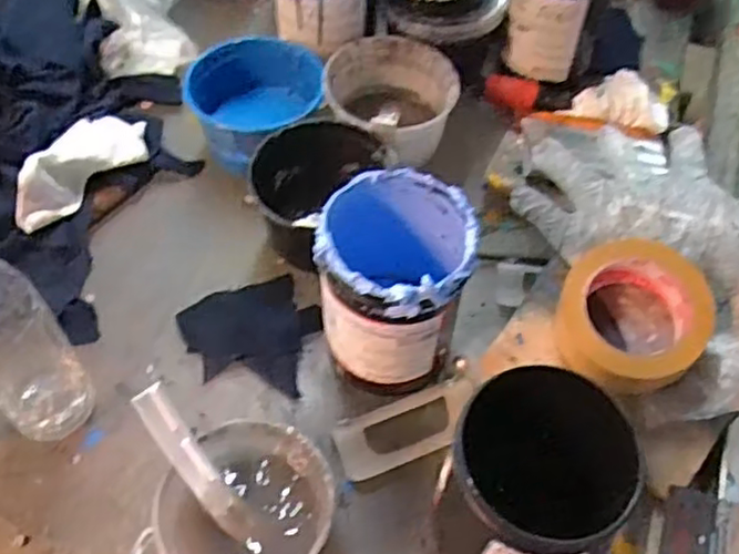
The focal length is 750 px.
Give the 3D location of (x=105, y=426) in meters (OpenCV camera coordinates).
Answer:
(-0.206, 0.117, 0.597)

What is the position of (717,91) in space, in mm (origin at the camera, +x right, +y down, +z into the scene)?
(378, -202, 808)

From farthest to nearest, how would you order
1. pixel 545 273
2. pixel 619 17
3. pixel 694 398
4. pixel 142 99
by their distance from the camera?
pixel 619 17 → pixel 142 99 → pixel 545 273 → pixel 694 398

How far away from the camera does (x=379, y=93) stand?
2.455 feet

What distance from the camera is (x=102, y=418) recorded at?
60.1 centimetres

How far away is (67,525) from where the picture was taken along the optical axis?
0.551 m

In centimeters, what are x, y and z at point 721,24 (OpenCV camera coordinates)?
(39.9, -28.5, 84.1)

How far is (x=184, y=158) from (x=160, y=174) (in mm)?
28

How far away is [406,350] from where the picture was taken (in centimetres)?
54.9

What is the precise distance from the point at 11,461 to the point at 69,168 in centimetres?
24.9

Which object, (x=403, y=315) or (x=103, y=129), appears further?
(x=103, y=129)

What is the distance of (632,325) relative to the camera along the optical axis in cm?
58.5

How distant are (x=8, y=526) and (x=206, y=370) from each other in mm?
184

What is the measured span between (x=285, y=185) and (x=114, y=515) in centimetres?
31.3

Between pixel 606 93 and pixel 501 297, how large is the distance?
25.1 centimetres

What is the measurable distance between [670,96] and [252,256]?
0.477 meters

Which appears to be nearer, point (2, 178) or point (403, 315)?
point (403, 315)

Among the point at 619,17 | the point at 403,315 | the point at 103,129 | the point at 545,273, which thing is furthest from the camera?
the point at 619,17

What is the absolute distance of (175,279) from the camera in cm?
66.7

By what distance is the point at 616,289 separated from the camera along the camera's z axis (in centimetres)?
58.8

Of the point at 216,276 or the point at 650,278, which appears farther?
the point at 216,276

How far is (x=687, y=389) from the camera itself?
22.13 inches

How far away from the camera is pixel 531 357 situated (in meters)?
0.590
